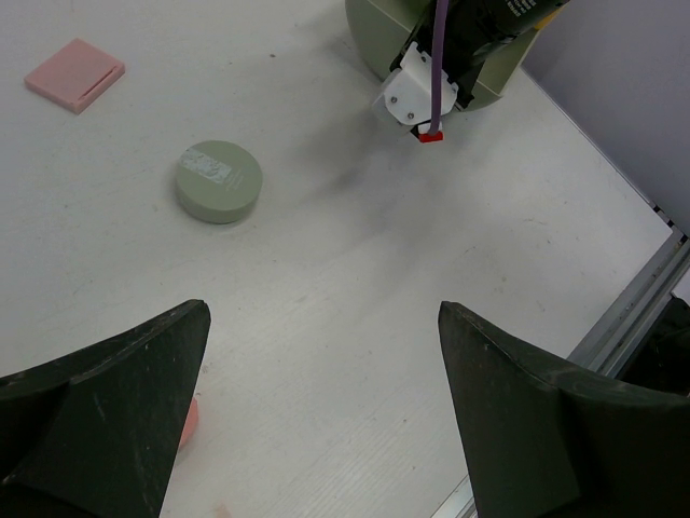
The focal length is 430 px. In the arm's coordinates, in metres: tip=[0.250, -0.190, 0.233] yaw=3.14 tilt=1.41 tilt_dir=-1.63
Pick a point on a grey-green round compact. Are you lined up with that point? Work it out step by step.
Grey-green round compact: pixel (219, 181)
Going straight down, the gripper lands at: (241, 413)
Offset right in the image ≈ -0.046 m
Offset up in the image ≈ 0.189 m
Image right, in the arm's axes = (cos(yaw), sin(yaw)) = (cos(3.14), sin(3.14)) = (-1.000, 0.002)
Image up, in the arm's axes = (-sin(yaw), cos(yaw)) = (-0.002, -1.000)
Move = offset right · image right + offset up · image up = -0.046 · (-1.000, 0.002) + 0.189 · (-0.002, -1.000) = (0.046, -0.189) m
New position = tip + move = (0.250, -0.190) + (0.046, -0.189) = (0.296, -0.379) m
Length of the move = √(0.046² + (-0.189)²) = 0.195 m
Lined up (within 0.02 m)? 0.195 ≥ 0.02, so no
